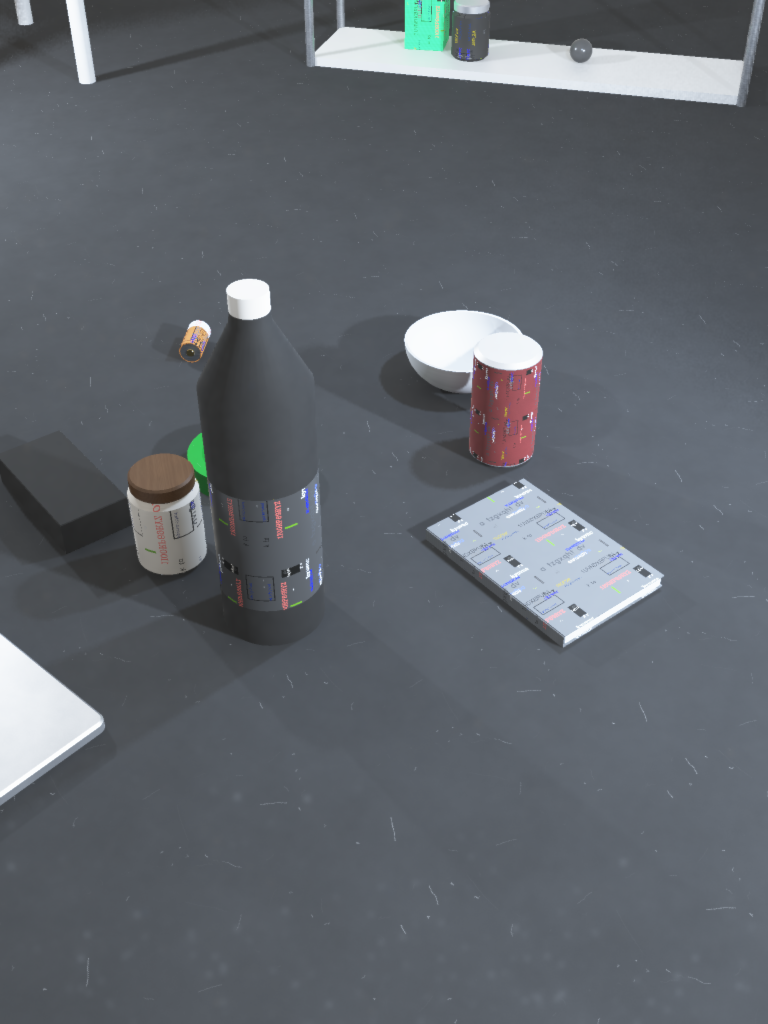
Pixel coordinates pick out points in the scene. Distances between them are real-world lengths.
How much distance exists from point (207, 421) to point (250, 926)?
0.356m

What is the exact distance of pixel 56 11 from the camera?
94.33 inches

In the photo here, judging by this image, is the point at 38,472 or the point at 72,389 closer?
the point at 38,472

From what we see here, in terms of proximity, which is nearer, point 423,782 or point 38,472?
point 423,782

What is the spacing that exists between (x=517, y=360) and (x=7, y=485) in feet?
1.673

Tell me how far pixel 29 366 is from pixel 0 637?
452 mm

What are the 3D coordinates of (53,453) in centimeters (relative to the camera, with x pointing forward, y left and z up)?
(116.1, 32.1, 5.7)

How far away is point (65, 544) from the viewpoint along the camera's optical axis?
1089 mm

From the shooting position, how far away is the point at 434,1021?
2.450 ft

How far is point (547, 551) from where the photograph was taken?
1.078 metres

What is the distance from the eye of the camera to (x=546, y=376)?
133.0cm

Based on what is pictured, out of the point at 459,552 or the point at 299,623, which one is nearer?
the point at 299,623

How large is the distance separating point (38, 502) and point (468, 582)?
40.3 centimetres

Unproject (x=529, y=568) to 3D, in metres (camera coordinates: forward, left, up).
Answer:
(1.060, -0.129, -0.050)

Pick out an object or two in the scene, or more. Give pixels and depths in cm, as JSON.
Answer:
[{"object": "bowl", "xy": [450, 346], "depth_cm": 135.4}, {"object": "bottle", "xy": [262, 474], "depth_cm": 89.1}]

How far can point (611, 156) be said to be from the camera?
5.947 ft

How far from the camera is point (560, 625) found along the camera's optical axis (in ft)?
3.292

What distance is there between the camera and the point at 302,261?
1.548 metres
